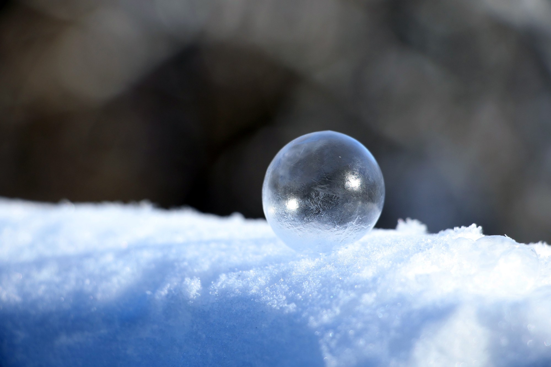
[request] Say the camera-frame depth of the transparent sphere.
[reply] 16.0 cm
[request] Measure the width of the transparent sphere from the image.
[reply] 4.0 cm
